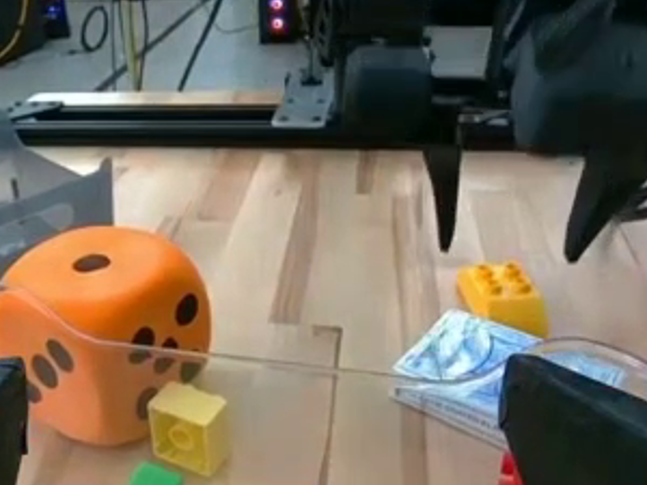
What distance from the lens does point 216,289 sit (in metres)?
0.446

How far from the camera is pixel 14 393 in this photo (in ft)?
0.307

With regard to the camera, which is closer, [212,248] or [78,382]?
[78,382]

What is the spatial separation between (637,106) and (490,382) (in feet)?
0.466

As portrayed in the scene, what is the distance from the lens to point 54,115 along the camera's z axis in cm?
71.4

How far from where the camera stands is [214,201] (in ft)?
1.831

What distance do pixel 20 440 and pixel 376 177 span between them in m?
0.514

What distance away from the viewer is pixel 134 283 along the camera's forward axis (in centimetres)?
30.4

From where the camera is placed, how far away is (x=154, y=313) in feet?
1.012

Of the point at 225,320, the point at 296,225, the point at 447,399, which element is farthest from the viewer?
the point at 296,225

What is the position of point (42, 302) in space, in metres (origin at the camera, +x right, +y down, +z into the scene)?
(-0.122, 0.026, 0.288)

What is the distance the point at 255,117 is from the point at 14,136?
24.0 centimetres

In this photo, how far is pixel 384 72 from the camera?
324mm

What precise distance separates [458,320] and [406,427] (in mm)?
75

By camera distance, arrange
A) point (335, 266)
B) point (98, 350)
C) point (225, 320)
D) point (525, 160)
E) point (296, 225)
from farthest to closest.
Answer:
point (525, 160) > point (296, 225) > point (335, 266) > point (225, 320) > point (98, 350)

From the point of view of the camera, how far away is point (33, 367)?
1.003 ft

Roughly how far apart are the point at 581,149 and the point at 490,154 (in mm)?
358

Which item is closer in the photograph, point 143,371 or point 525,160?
point 143,371

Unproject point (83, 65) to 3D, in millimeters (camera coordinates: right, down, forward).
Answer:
(-1404, -1037, 3941)

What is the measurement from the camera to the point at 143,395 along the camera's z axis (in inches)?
12.23

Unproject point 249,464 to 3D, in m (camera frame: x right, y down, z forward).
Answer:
(-0.034, 0.102, 0.315)

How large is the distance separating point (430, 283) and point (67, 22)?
4.646m

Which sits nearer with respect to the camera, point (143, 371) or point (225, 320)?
point (143, 371)
